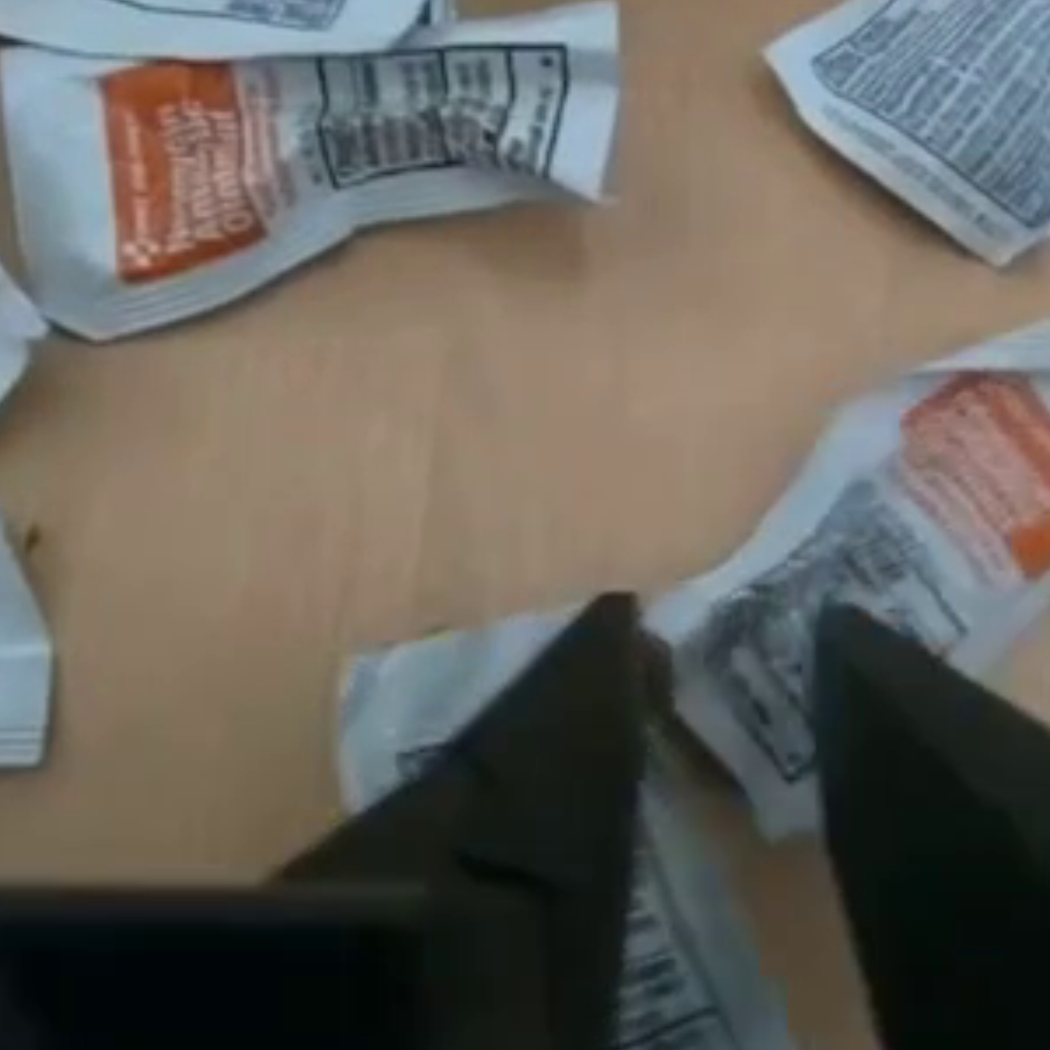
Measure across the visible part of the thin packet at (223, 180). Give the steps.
True size ≈ 5.6 cm
Edges: (14, 198), (607, 148)
Size in pixels = √((607 - 14)² + (198 - 148)²) = 595 px
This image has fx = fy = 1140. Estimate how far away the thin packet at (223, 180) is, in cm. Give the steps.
Depth = focal length × true size / size in pixels = 1140 × 5.6 / 595 = 10.7 cm
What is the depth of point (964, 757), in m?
0.072
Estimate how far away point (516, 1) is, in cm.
12.2
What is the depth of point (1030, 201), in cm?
12.5
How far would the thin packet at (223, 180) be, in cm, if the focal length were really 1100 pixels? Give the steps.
Depth = focal length × true size / size in pixels = 1100 × 5.6 / 595 = 10.4 cm
